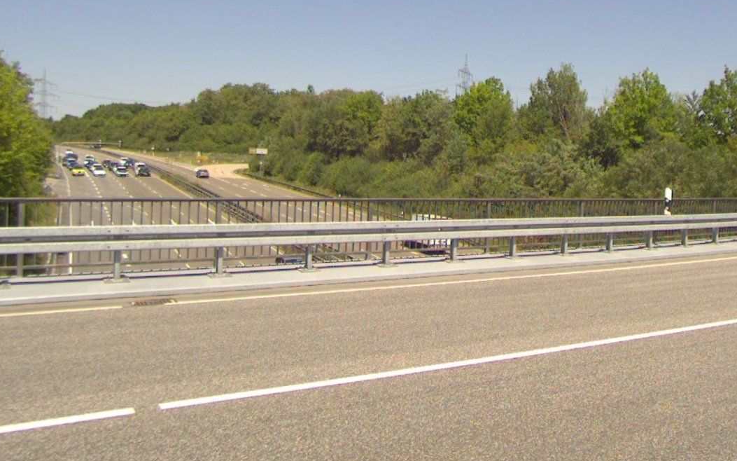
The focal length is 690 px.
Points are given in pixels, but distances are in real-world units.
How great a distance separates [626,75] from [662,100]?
516cm

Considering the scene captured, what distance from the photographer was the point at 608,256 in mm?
12577

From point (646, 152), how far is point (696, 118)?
384 inches

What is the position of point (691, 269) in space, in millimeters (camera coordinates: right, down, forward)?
(5317, 612, 11023)

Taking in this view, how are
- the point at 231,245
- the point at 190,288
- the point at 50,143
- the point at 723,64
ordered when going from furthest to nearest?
the point at 723,64 > the point at 50,143 > the point at 231,245 > the point at 190,288

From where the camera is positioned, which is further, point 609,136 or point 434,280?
point 609,136

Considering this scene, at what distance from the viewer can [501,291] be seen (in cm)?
875

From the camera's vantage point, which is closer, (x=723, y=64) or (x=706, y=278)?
(x=706, y=278)

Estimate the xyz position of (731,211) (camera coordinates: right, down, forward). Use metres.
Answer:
(8.88, -0.43, 16.29)

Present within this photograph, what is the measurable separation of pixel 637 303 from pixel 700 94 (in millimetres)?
60705

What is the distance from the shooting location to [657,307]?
7.76 m

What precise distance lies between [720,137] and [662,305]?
184ft

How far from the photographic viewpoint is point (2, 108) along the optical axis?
106 ft

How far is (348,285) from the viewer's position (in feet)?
29.9

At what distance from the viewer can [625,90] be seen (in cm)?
6635

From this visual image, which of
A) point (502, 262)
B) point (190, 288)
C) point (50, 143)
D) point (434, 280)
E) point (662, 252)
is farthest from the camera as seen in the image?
point (50, 143)

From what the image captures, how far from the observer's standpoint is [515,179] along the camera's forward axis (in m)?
69.1

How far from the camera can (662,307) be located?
7.72 meters

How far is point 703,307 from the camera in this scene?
777cm

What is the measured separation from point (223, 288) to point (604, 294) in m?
4.75

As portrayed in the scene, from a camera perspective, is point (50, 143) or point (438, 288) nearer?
point (438, 288)

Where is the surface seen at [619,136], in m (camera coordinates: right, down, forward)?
(23.63, -8.44, 62.76)

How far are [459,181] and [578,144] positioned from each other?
54.3 feet
